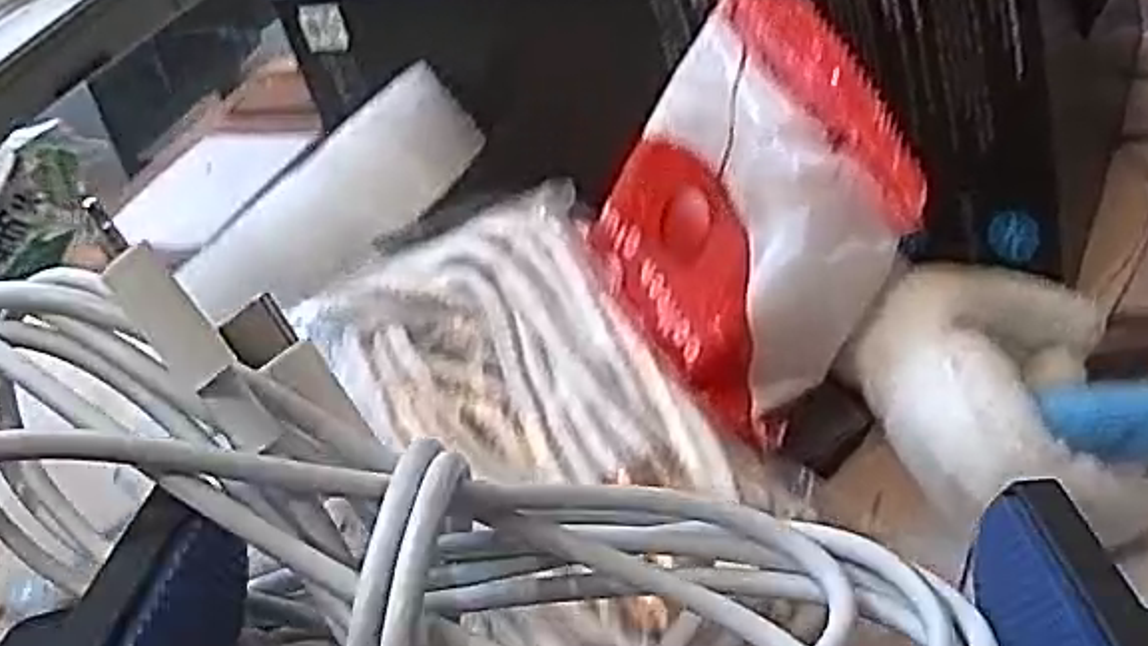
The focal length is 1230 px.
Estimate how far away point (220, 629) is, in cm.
10.4
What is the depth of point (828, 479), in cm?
20.4
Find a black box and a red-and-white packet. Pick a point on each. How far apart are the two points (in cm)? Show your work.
Black box: pixel (1001, 28), depth ≈ 19.4 cm
Red-and-white packet: pixel (768, 190), depth ≈ 18.4 cm
Difference across the image ≈ 4.9 cm
Depth difference = 19.4 - 18.4 = 1.0 cm
Straight-line distance = √(difference across the image² + depth difference²) = √(4.9² + 1.0²) = 5.0 cm
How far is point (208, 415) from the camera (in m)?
0.113
